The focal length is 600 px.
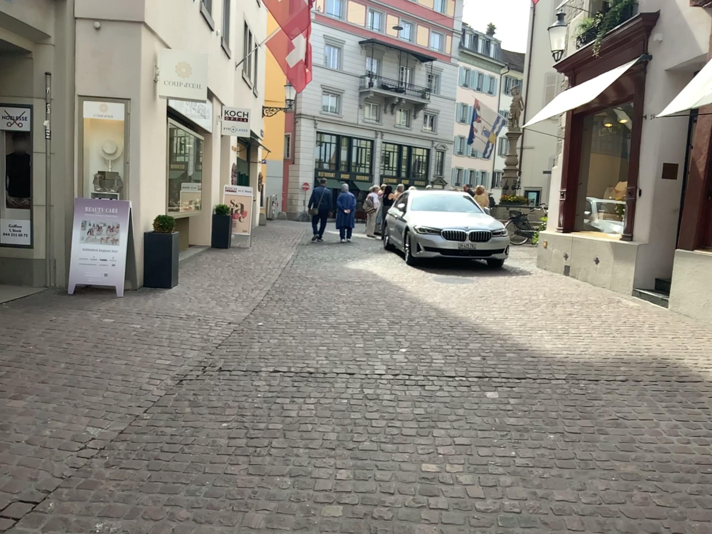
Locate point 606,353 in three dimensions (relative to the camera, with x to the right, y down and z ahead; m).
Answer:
(2.14, 0.72, 4.99)

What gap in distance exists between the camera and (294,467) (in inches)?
115

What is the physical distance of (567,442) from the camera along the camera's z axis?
320 cm

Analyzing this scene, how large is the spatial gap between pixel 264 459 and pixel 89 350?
246 centimetres

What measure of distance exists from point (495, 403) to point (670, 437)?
0.98 meters

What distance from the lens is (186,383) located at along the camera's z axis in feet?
13.6

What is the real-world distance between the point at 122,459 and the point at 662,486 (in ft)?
8.53

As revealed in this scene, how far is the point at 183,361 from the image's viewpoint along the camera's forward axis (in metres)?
4.63

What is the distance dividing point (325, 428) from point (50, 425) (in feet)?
5.10

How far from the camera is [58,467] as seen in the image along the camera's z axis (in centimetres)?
290

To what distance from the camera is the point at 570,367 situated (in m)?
4.56

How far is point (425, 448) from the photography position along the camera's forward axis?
10.3 feet

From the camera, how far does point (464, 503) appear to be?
2.60 meters

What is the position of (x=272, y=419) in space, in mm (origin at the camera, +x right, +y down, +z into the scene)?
(-458, 900, 3516)

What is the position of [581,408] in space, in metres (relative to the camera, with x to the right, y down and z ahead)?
(1.42, 0.87, 3.68)

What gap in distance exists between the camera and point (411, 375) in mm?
4340

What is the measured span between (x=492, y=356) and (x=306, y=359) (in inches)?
59.4
